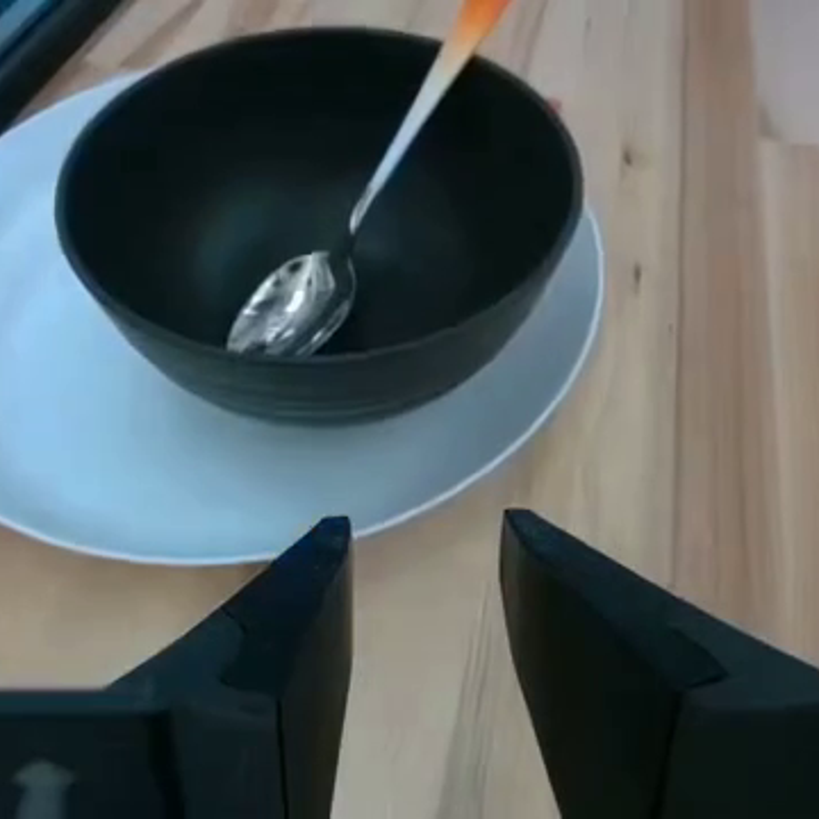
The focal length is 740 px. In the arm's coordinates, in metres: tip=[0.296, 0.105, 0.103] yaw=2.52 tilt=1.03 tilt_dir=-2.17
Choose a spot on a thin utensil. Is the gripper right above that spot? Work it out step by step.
Thin utensil: at (294, 310)
Where the gripper would land: (411, 746)
Gap right in the picture ≈ -0.032 m
Gap up in the picture ≈ 0.121 m
Picture right, in the arm's axes = (cos(yaw), sin(yaw)) = (cos(2.52), sin(2.52)) = (-0.813, 0.582)
Picture up, in the arm's axes = (-sin(yaw), cos(yaw)) = (-0.582, -0.813)
Move = gap right × picture right + gap up × picture up = -0.032 × (-0.813, 0.582) + 0.121 × (-0.582, -0.813) = (-0.044, -0.117) m
Target = tip + move = (0.296, 0.105) + (-0.044, -0.117) = (0.252, -0.012) m
Distance to move = √((-0.044)² + (-0.117)²) = 0.125 m
Lined up (within 0.02 m)? 0.125 ≥ 0.02, so no
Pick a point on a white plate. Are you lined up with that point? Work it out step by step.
White plate: at (78, 447)
Where the gripper would land: (411, 746)
Gap right in the picture ≈ -0.105 m
Gap up in the picture ≈ 0.091 m
Picture right, in the arm's axes = (cos(yaw), sin(yaw)) = (cos(2.52), sin(2.52)) = (-0.813, 0.582)
Picture up, in the arm's axes = (-sin(yaw), cos(yaw)) = (-0.582, -0.813)
Move = gap right × picture right + gap up × picture up = -0.105 × (-0.813, 0.582) + 0.091 × (-0.582, -0.813) = (0.032, -0.135) m
Target = tip + move = (0.296, 0.105) + (0.032, -0.135) = (0.328, -0.030) m
Distance to move = √(0.032² + (-0.135)²) = 0.139 m
Lined up (within 0.02 m)? 0.139 ≥ 0.02, so no
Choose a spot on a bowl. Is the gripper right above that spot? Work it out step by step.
Bowl: at (224, 158)
Where the gripper would land: (411, 746)
Gap right in the picture ≈ -0.060 m
Gap up in the picture ≈ 0.189 m
Picture right, in the arm's axes = (cos(yaw), sin(yaw)) = (cos(2.52), sin(2.52)) = (-0.813, 0.582)
Picture up, in the arm's axes = (-sin(yaw), cos(yaw)) = (-0.582, -0.813)
Move = gap right × picture right + gap up × picture up = -0.060 × (-0.813, 0.582) + 0.189 × (-0.582, -0.813) = (-0.061, -0.189) m
Target = tip + move = (0.296, 0.105) + (-0.061, -0.189) = (0.235, -0.084) m
Distance to move = √((-0.061)² + (-0.189)²) = 0.199 m
Lined up (within 0.02 m)? 0.199 ≥ 0.02, so no
